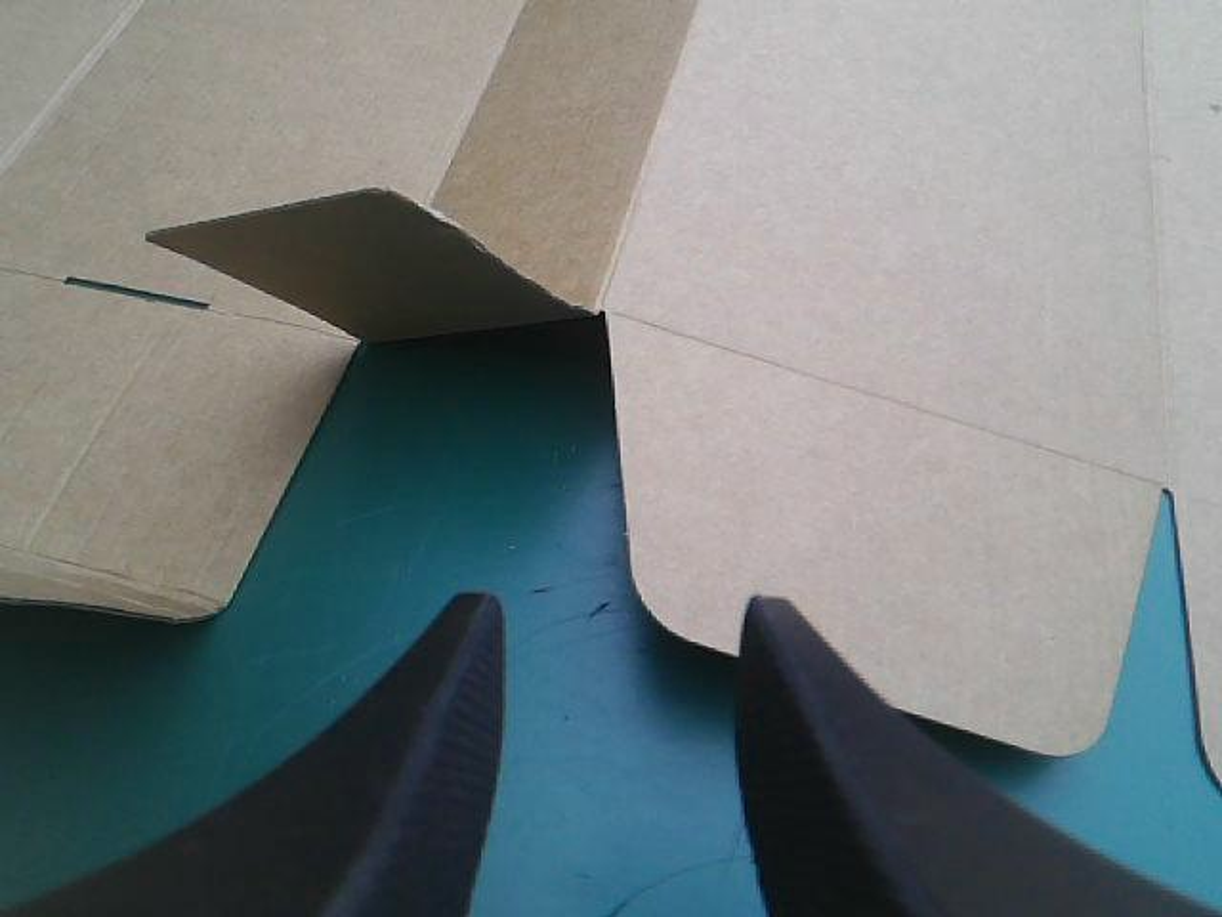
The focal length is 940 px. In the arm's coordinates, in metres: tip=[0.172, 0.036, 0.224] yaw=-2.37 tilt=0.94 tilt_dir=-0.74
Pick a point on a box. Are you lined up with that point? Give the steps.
Box: pixel (879, 287)
Where the gripper would land if lowered vertically: (645, 852)
Offset right in the image: about 0.080 m
Offset up in the image: about 0.173 m
Image right, in the arm's axes = (cos(yaw), sin(yaw)) = (cos(-2.37), sin(-2.37)) = (-0.717, -0.697)
Image up, in the arm's axes = (-sin(yaw), cos(yaw)) = (0.697, -0.717)
Move = offset right * image right + offset up * image up = 0.080 * (-0.717, -0.697) + 0.173 * (0.697, -0.717) = (0.063, -0.180) m
Target = tip + move = (0.172, 0.036) + (0.063, -0.180) = (0.235, -0.144) m
Length of the move = sqrt(0.063^2 + (-0.180)^2) = 0.191 m
Lined up (within 0.02 m)? 0.191 >= 0.02, so no
